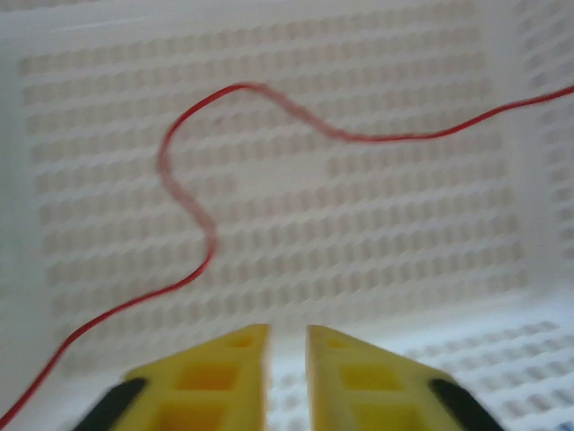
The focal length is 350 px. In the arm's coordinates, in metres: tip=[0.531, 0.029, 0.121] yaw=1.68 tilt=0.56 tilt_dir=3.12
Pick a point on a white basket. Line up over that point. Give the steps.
White basket: pixel (429, 250)
Where the gripper would land: (275, 294)
Offset right in the image ≈ 0.083 m
Offset up in the image ≈ 0.023 m
Image right, in the arm's axes = (cos(yaw), sin(yaw)) = (cos(1.68), sin(1.68)) = (-0.109, 0.994)
Image up, in the arm's axes = (-sin(yaw), cos(yaw)) = (-0.994, -0.109)
Move = offset right * image right + offset up * image up = 0.083 * (-0.109, 0.994) + 0.023 * (-0.994, -0.109) = (-0.032, 0.080) m
Goal = tip + move = (0.531, 0.029) + (-0.032, 0.080) = (0.499, 0.109) m
Length of the move = sqrt((-0.032)^2 + 0.080^2) = 0.086 m
Lined up already (within 0.02 m)? 0.086 >= 0.02, so no
